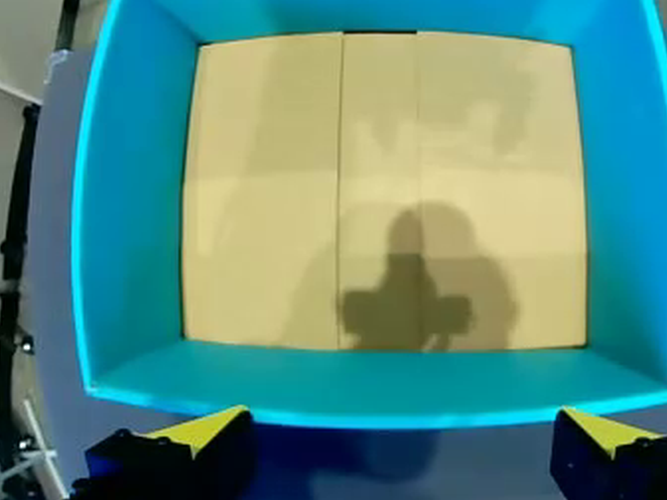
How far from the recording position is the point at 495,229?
322mm

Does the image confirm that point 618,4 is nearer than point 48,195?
Yes

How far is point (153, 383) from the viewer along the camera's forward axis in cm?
24.3

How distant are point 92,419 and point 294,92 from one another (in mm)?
407

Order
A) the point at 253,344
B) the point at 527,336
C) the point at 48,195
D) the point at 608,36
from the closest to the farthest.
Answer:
the point at 608,36 → the point at 527,336 → the point at 253,344 → the point at 48,195

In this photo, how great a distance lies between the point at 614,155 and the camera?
25.4cm

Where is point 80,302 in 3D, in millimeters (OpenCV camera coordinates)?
(-165, 32, 234)

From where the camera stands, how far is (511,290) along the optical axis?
1.049 ft

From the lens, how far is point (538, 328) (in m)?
0.315

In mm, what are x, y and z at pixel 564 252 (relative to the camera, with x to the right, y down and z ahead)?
(191, 2, 312)

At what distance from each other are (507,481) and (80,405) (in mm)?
458

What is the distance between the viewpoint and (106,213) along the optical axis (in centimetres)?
26.2

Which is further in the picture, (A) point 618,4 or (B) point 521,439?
(B) point 521,439

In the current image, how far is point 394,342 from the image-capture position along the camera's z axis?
0.335 m

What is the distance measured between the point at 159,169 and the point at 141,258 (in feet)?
0.250

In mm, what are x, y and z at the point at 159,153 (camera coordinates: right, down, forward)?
(-149, -80, 328)

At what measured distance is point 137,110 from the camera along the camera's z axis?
0.951 feet

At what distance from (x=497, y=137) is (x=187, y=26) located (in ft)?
0.966

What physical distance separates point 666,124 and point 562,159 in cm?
13.1

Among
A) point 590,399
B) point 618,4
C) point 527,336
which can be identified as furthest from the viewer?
point 527,336

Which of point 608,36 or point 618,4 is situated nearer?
point 618,4

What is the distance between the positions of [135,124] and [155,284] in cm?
12.9

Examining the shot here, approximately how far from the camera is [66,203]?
39.8 cm
